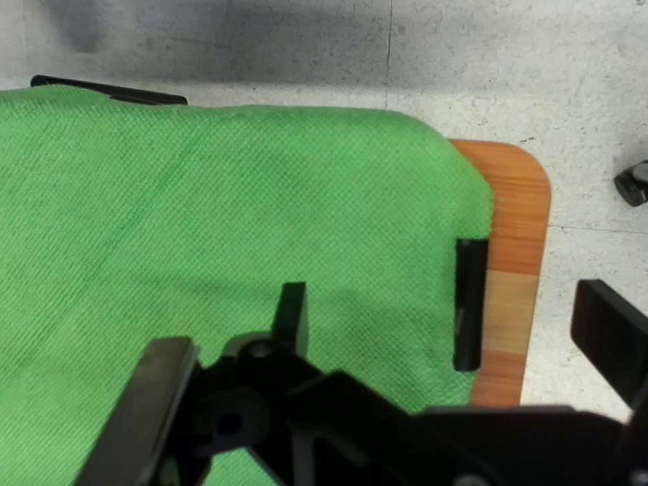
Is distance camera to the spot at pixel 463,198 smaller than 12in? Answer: Yep.
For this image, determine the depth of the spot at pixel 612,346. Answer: 5.3in.
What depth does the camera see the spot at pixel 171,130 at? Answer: 8.8in.
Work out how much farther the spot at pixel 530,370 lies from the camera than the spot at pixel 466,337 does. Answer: 25.6in.
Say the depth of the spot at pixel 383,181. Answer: 8.0in.
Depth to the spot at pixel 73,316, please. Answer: 9.7in.
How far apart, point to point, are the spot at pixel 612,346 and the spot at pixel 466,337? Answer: 2.9in.
